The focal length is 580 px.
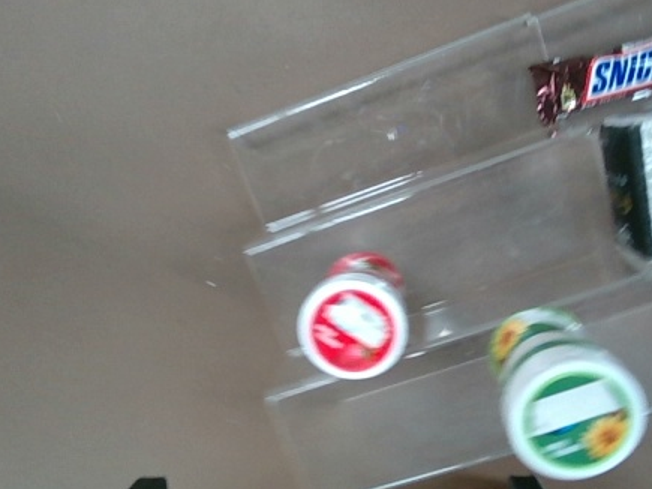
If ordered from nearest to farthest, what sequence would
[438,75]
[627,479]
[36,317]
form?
1. [438,75]
2. [627,479]
3. [36,317]

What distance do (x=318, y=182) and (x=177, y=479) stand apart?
0.299m

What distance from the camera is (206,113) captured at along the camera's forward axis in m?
0.461

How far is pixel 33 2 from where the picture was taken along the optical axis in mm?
466

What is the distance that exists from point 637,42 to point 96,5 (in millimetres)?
400

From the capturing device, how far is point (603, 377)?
0.220 meters

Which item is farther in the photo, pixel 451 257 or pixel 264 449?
pixel 264 449

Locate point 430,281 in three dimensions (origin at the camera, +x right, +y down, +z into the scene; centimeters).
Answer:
(8.4, 3.0, 45.6)

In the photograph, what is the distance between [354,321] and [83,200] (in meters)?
0.295

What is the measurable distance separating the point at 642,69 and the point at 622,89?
0.65 inches

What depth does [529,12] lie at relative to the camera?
413 mm

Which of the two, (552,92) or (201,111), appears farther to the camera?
(201,111)

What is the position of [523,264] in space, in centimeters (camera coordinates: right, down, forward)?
(15.6, 1.6, 44.3)

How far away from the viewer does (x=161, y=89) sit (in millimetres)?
463

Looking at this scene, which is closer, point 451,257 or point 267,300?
point 451,257

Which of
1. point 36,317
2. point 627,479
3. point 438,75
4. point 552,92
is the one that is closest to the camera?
point 552,92

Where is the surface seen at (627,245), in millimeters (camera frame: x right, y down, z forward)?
(176, 0, 322)

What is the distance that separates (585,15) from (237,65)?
10.10 inches

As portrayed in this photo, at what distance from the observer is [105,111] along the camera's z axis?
0.473 m

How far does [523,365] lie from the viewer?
242 mm

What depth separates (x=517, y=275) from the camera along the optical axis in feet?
1.460

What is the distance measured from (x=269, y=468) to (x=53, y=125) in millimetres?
337

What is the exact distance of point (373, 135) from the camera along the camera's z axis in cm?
44.4
